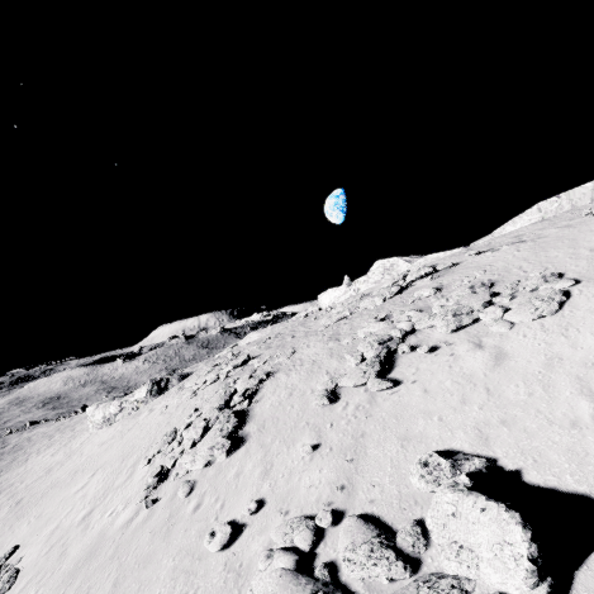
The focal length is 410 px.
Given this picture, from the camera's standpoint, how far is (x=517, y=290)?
17.4m

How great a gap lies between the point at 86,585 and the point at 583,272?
828 inches

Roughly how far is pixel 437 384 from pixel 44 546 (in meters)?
18.9

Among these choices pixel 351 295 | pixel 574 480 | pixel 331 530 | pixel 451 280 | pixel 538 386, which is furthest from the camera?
pixel 351 295

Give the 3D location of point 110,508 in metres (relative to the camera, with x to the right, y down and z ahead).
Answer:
(-8.55, 9.67, 17.78)

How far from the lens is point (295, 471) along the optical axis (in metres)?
13.3

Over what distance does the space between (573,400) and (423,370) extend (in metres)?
4.88

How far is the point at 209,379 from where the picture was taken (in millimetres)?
28150

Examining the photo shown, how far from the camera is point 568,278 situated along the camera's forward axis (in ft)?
54.0

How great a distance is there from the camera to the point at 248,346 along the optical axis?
36.3 meters

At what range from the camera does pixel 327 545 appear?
1050 cm

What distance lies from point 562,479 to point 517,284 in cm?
981

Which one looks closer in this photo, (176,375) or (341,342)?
(341,342)

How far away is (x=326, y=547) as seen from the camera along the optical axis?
10.4m

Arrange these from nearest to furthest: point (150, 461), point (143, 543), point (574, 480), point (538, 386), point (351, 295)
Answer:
point (574, 480) < point (538, 386) < point (143, 543) < point (150, 461) < point (351, 295)

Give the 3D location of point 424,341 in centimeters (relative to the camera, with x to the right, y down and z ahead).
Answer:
(513, 184, 1737)

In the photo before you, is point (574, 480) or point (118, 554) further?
point (118, 554)

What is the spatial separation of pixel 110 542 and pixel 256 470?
261 inches

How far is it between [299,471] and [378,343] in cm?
675

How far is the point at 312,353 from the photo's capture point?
2195cm

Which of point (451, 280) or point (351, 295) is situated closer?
point (451, 280)

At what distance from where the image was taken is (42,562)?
16.5m

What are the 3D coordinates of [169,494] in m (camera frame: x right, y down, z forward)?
(-5.22, 7.97, 15.94)
